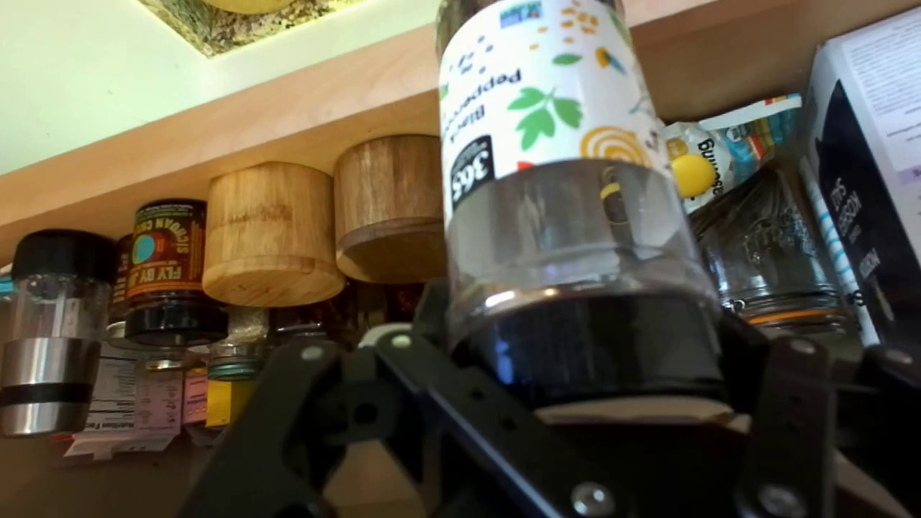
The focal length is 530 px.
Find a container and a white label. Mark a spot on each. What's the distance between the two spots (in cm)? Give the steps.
Container: at (65, 257), depth ≈ 37.6 cm
White label: at (542, 85), depth ≈ 14.7 cm
Difference across the image ≈ 30.9 cm
Depth difference = 37.6 - 14.7 = 22.9 cm
Total distance = √(difference across the image² + depth difference²) = √(30.9² + 22.9²) = 38.5 cm
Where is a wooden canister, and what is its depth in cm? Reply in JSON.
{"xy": [270, 245], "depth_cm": 30.9}
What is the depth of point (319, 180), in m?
0.341
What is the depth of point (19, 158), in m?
0.509
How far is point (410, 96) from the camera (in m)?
0.275
